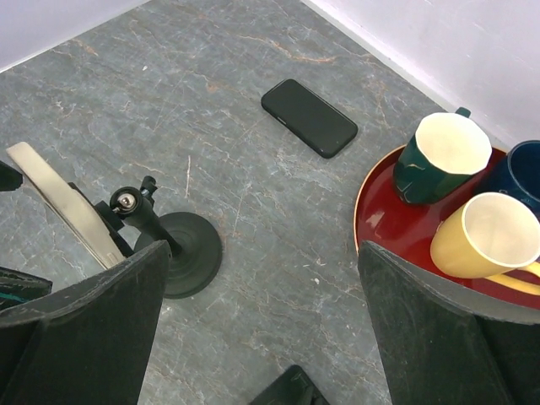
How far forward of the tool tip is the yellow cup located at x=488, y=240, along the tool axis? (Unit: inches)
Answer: 4.2 inches forward.
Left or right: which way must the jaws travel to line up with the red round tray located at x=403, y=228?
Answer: From what I can see, right.
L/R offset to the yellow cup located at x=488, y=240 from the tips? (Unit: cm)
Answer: It comes to 22.9 centimeters right.
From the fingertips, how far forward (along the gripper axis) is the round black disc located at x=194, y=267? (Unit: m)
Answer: About 0.124 meters along the axis.
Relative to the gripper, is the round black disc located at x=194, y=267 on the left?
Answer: Yes.
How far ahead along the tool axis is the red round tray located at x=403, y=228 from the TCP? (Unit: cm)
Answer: Roughly 17.9 centimeters.
